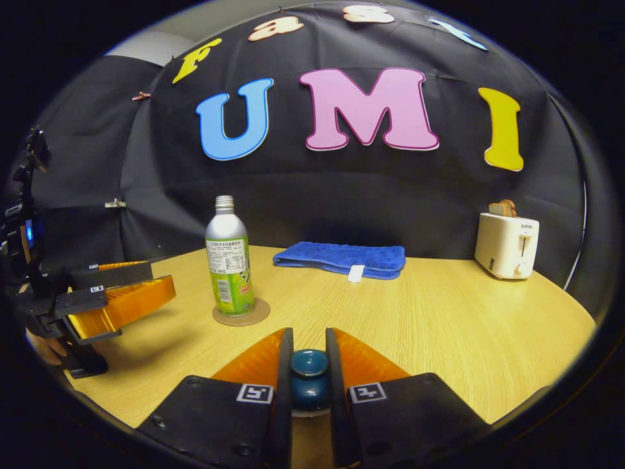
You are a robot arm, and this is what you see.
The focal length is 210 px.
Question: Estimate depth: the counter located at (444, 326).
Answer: 0.247 meters.

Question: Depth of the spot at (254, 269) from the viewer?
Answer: 0.571 meters.

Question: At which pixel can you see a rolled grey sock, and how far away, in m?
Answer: I don't see any rolled grey sock in this image.

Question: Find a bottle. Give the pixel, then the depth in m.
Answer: (228, 260), 0.282 meters

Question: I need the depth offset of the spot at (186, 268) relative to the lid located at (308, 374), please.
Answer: 0.476 meters.

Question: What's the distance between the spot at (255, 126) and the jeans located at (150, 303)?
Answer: I can't find the jeans in this picture.

